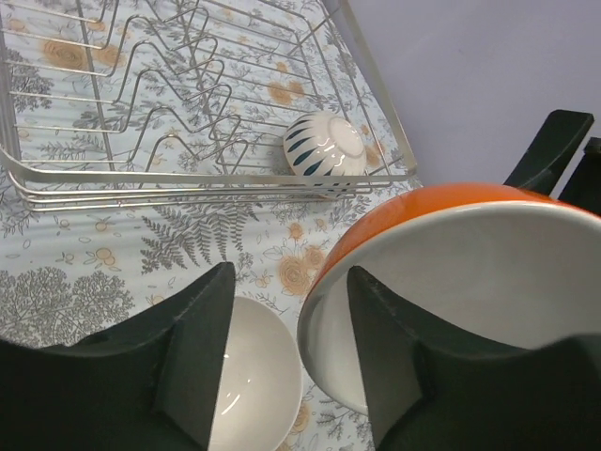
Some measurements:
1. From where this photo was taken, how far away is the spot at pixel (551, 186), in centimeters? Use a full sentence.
The distance between the lens and the spot at pixel (551, 186) is 20.0cm.
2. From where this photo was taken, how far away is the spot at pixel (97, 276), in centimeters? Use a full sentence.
The distance between the lens and the spot at pixel (97, 276) is 29.1cm.
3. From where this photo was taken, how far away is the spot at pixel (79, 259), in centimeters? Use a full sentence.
The distance between the lens and the spot at pixel (79, 259) is 28.8cm.
